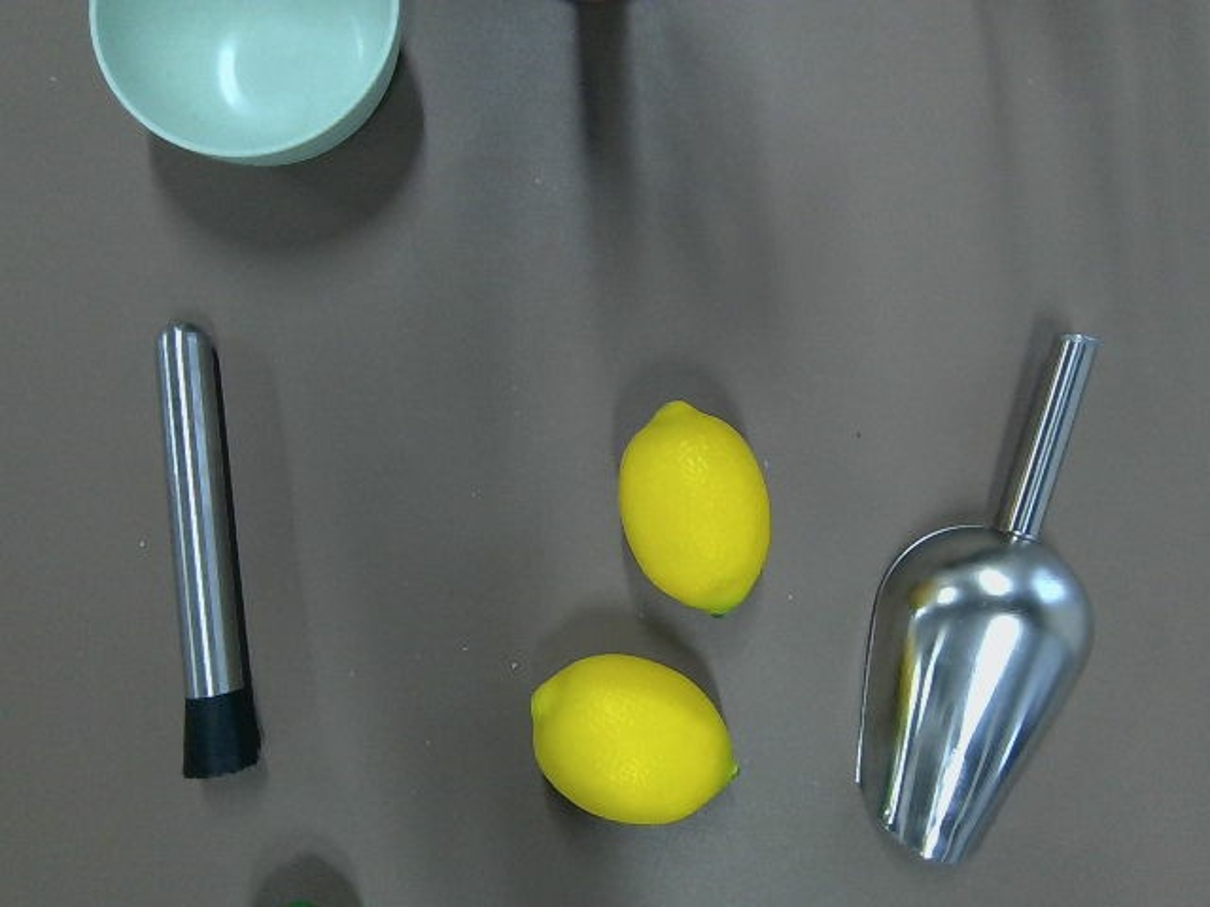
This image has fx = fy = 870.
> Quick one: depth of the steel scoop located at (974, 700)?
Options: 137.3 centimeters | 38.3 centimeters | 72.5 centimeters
38.3 centimeters
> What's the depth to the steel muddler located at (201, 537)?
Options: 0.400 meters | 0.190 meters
0.400 meters
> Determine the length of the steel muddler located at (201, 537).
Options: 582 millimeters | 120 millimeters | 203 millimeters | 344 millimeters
203 millimeters
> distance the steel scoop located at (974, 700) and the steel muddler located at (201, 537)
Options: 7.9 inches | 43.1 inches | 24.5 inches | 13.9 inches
13.9 inches
